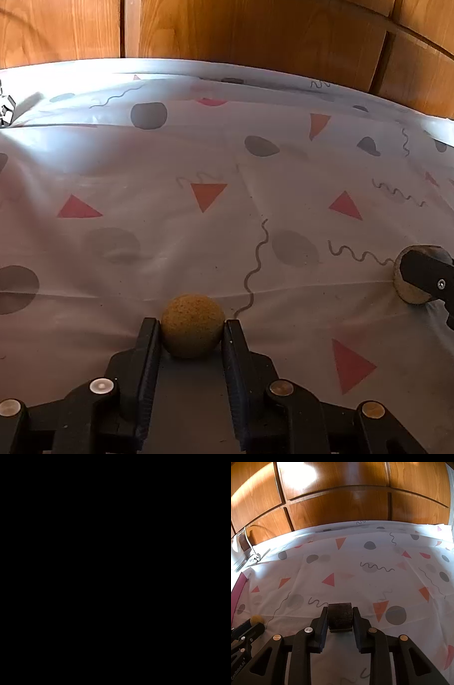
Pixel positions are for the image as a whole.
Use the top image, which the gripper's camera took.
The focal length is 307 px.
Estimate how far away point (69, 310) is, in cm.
12.5
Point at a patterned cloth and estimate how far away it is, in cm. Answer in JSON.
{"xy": [141, 209], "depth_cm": 17.9}
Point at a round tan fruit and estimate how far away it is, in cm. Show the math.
Location: (192, 333)
Endpoints: (192, 294), (192, 359)
Apparent span = 359 - 294 = 65 px
Real span: about 2.5 cm
Depth = focal length * real span / apparent span = 307 * 2.5 / 65 = 11.8 cm
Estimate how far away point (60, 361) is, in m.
0.11
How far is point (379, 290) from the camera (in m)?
0.15
